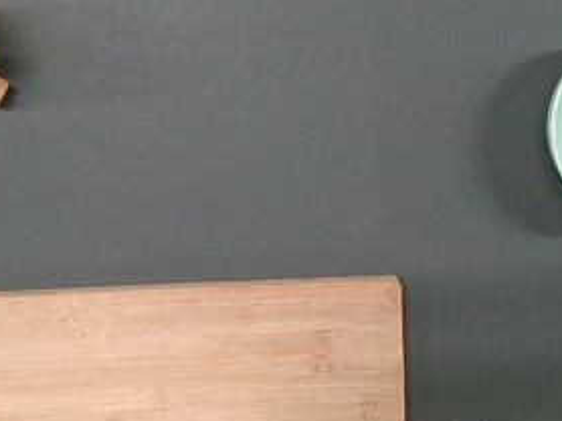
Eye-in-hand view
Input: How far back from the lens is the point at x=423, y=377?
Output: approx. 23.6 inches
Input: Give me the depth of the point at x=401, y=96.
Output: approx. 22.4 inches
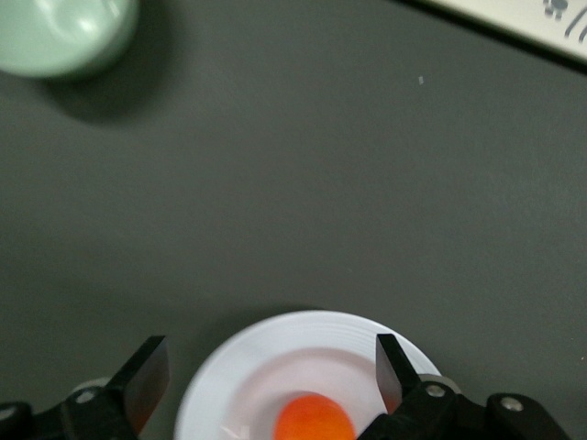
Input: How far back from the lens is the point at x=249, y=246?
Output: approx. 11.8 inches
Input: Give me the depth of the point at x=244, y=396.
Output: approx. 10.9 inches
